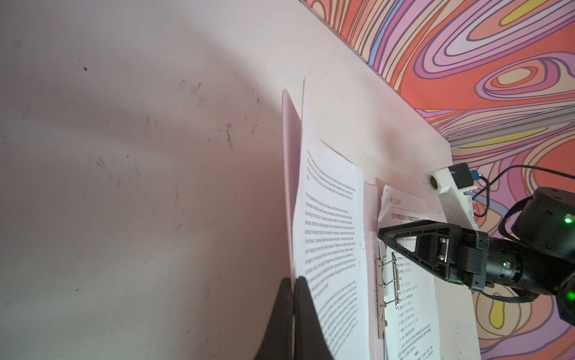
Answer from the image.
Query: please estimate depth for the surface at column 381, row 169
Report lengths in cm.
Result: 35.2 centimeters
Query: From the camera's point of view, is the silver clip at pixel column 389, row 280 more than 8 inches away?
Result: Yes
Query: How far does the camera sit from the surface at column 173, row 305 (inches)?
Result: 5.3 inches
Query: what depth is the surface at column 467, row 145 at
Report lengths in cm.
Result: 72.6 centimeters
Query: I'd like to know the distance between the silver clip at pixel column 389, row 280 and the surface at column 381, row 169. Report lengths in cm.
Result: 16.7 centimeters
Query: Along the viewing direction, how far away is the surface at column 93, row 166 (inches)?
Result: 4.7 inches
